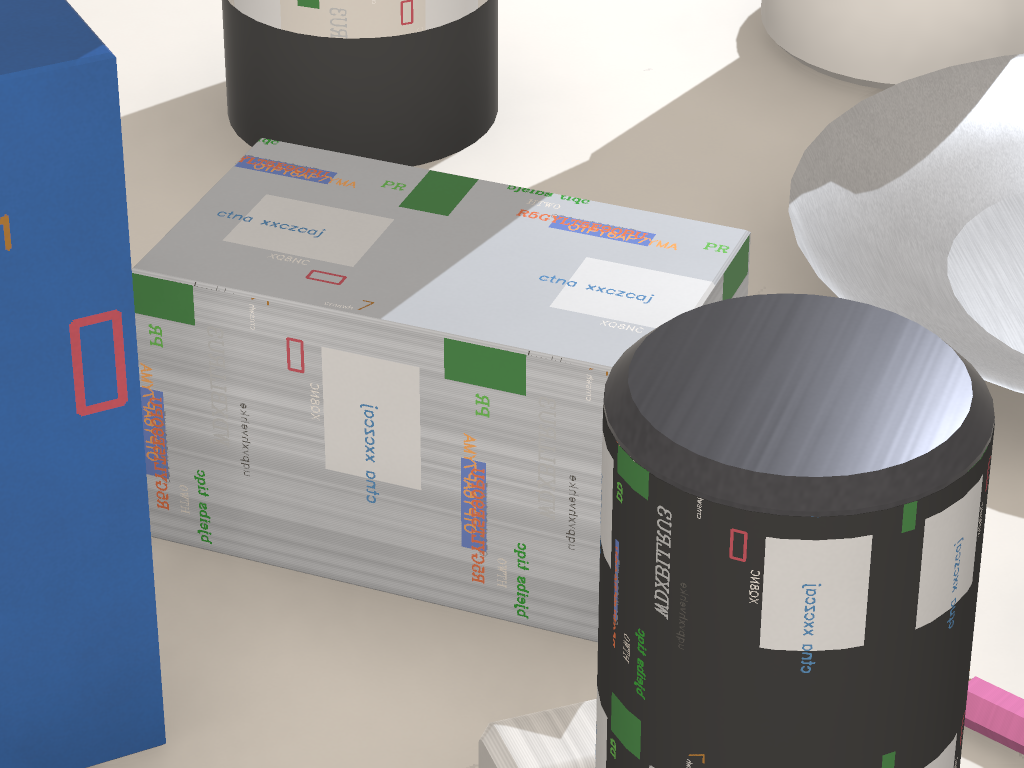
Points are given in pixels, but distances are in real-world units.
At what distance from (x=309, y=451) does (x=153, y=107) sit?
235 millimetres

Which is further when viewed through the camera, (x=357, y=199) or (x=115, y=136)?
(x=357, y=199)

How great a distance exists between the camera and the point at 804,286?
79.1 centimetres

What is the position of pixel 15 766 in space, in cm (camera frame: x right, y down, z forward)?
(-9.9, 7.6, 61.9)

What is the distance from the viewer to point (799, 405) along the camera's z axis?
0.518 m

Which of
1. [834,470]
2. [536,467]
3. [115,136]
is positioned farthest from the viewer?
[536,467]

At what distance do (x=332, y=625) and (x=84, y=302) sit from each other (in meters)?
0.124

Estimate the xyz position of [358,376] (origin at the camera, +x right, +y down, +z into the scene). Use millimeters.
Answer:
(-32, -2, 651)

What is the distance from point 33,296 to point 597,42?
370 millimetres

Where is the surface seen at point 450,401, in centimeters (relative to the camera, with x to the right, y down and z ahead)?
(-1.3, 0.4, 64.5)

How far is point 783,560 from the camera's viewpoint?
1.653 feet

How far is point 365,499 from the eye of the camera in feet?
2.188

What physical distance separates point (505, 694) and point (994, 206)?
0.240 meters

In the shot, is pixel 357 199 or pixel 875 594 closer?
pixel 875 594

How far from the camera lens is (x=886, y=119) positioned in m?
0.827

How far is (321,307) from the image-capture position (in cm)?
64.6

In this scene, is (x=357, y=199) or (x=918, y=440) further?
(x=357, y=199)

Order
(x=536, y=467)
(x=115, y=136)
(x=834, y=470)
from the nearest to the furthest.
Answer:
(x=834, y=470)
(x=115, y=136)
(x=536, y=467)

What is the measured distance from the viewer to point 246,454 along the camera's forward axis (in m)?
0.673

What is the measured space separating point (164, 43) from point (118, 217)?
35.0cm

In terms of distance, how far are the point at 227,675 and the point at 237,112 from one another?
0.799 ft

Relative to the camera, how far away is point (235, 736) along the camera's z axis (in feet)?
2.090

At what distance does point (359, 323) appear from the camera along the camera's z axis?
0.644m
